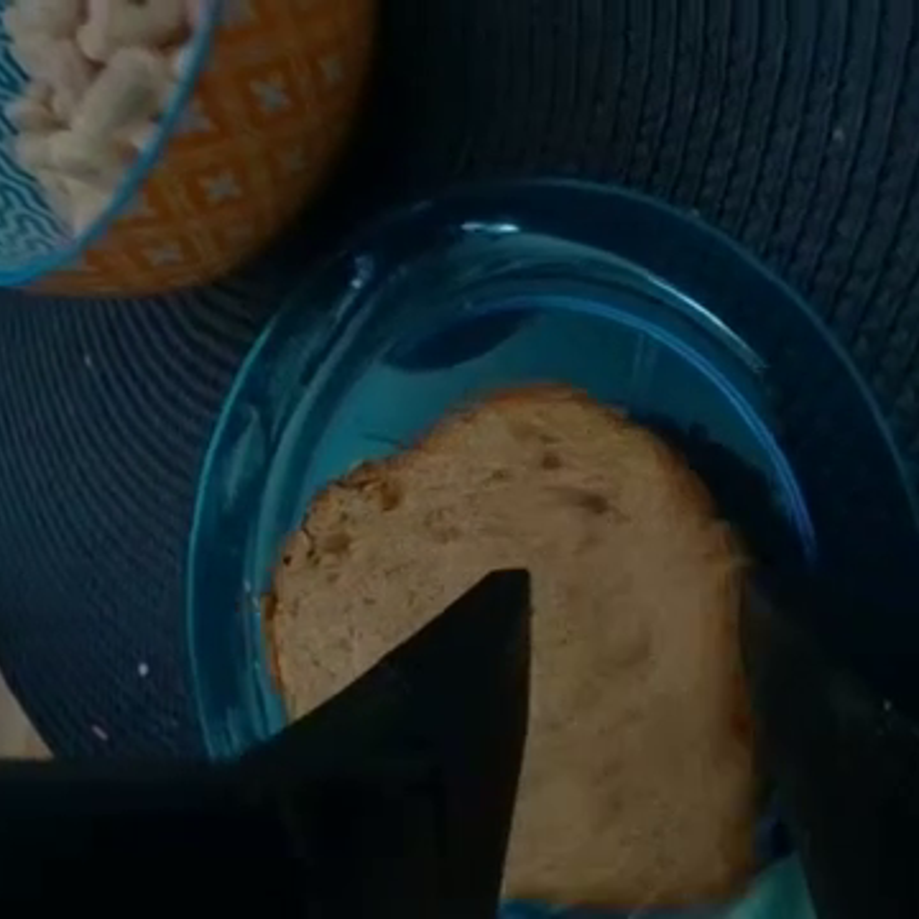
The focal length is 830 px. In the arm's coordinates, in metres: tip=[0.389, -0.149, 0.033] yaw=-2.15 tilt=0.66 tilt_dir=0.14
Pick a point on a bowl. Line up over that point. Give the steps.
Bowl: at (223, 177)
Where the gripper would land: (698, 606)
Gap right in the image ≈ -0.073 m
Gap up in the image ≈ 0.073 m
Image right, in the arm's axes = (cos(yaw), sin(yaw)) = (cos(-2.15), sin(-2.15)) = (-0.547, -0.837)
Image up, in the arm's axes = (-sin(yaw), cos(yaw)) = (0.837, -0.547)
Move = gap right × image right + gap up × image up = -0.073 × (-0.547, -0.837) + 0.073 × (0.837, -0.547) = (0.101, 0.021) m
Goal = tip + move = (0.389, -0.149) + (0.101, 0.021) = (0.490, -0.128) m
Distance to move = √(0.101² + 0.021²) = 0.103 m
Already lined up (within 0.02 m)? 0.103 ≥ 0.02, so no
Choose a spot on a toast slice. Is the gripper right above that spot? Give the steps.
Toast slice: at (542, 486)
Where the gripper would land: (698, 606)
Gap right in the image ≈ -0.028 m
Gap up in the image ≈ 0.020 m
Image right, in the arm's axes = (cos(yaw), sin(yaw)) = (cos(-2.15), sin(-2.15)) = (-0.547, -0.837)
Image up, in the arm's axes = (-sin(yaw), cos(yaw)) = (0.837, -0.547)
Move = gap right × image right + gap up × image up = -0.028 × (-0.547, -0.837) + 0.020 × (0.837, -0.547) = (0.032, 0.012) m
Goal = tip + move = (0.389, -0.149) + (0.032, 0.012) = (0.421, -0.137) m
Distance to move = √(0.032² + 0.012²) = 0.034 m
Lined up (within 0.02 m)? 0.034 ≥ 0.02, so no
